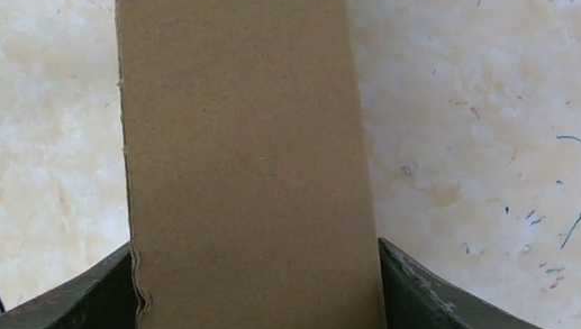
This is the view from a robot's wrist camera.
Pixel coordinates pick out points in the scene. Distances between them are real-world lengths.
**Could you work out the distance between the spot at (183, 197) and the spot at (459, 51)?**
9.8in

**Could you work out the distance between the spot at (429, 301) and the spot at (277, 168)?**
1.8in

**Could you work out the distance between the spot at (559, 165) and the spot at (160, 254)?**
10.5in

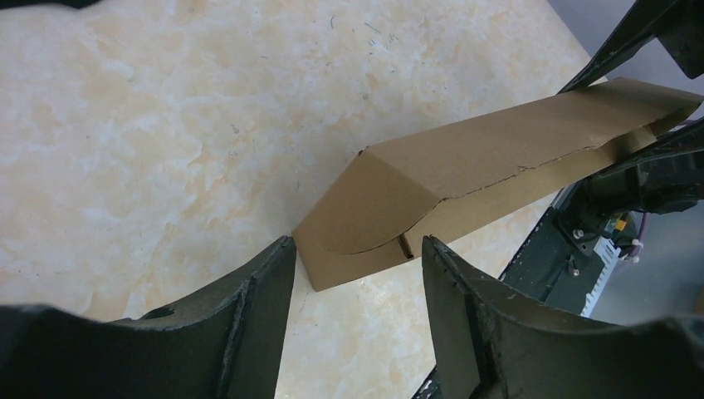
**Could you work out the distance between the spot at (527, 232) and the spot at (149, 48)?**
18.6in

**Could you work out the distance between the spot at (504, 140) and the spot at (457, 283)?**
5.0in

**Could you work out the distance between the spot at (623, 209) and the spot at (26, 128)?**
25.7in

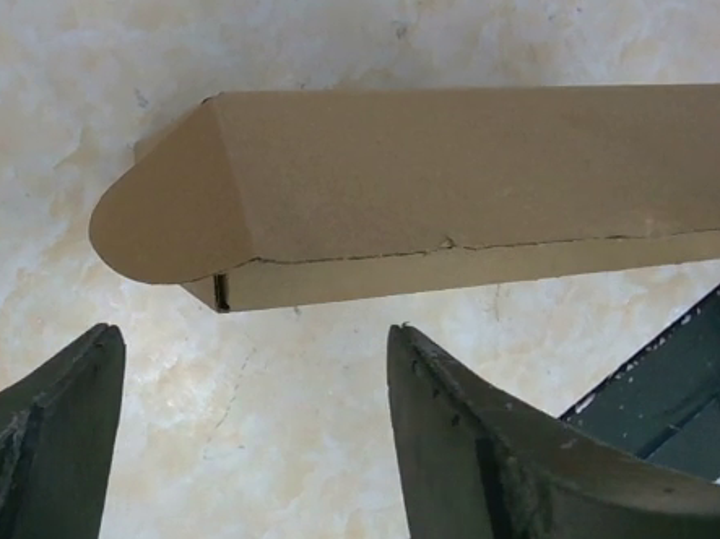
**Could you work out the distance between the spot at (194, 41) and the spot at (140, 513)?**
10.2in

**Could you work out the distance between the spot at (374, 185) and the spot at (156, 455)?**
10.2in

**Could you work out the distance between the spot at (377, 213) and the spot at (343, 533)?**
12.1in

